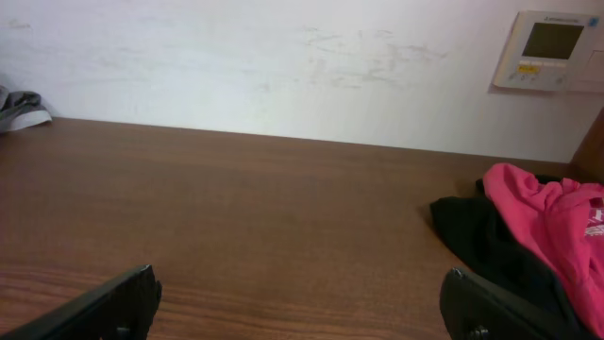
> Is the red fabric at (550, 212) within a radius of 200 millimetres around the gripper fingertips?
nope
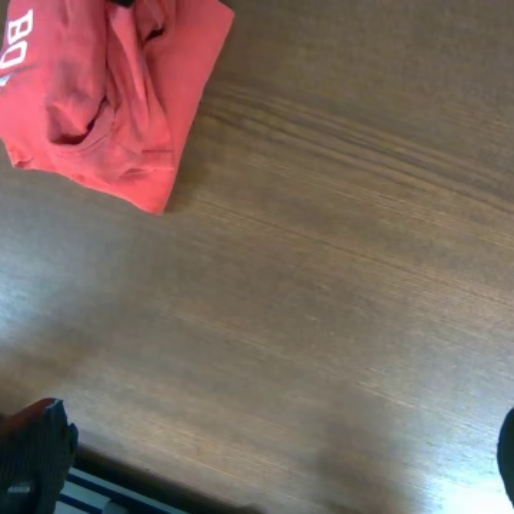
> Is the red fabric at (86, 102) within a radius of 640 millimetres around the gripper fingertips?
yep
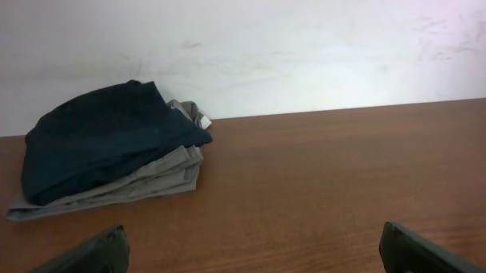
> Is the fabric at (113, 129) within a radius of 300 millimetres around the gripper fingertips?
nope
